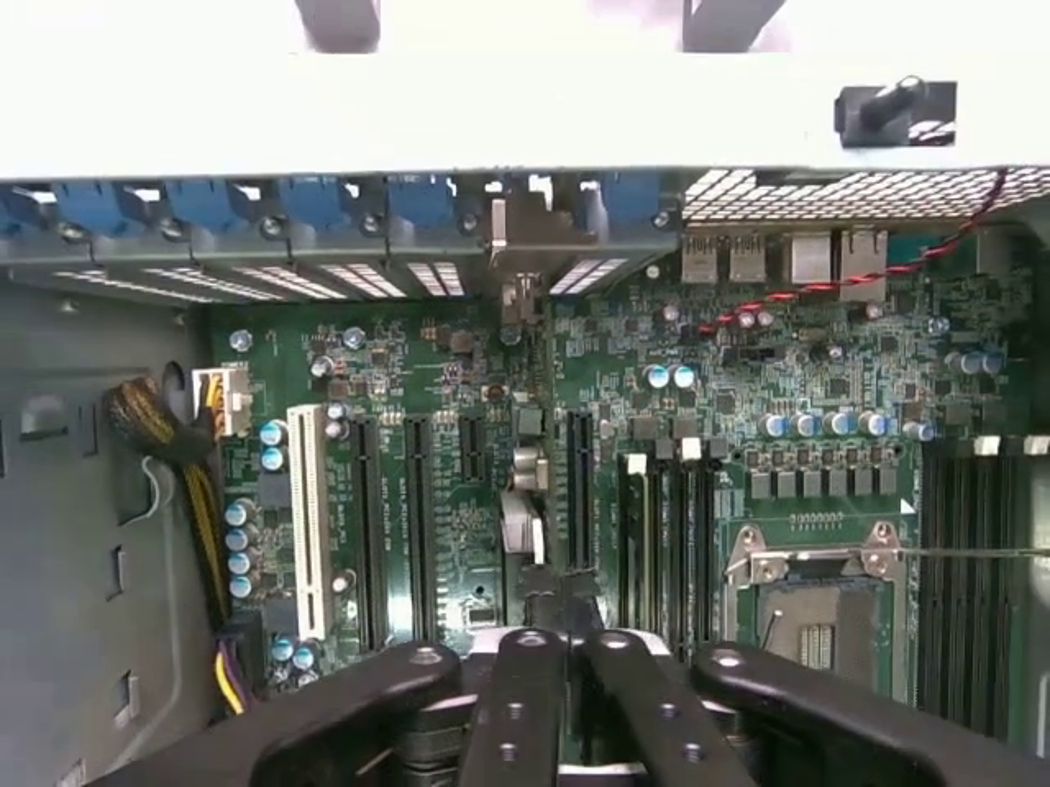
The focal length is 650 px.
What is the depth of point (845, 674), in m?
0.262
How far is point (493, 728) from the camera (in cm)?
8.0
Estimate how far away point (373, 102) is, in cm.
9.3
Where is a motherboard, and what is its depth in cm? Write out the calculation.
Location: (734, 479)
Opposite edges: (223, 462), (930, 474)
Size in the image = sqrt((930 - 223)^2 + (474 - 462)^2) = 707 px
Real size ≈ 27.9 cm
Depth = focal length * real size / size in the image = 650 * 27.9 / 707 = 25.7 cm
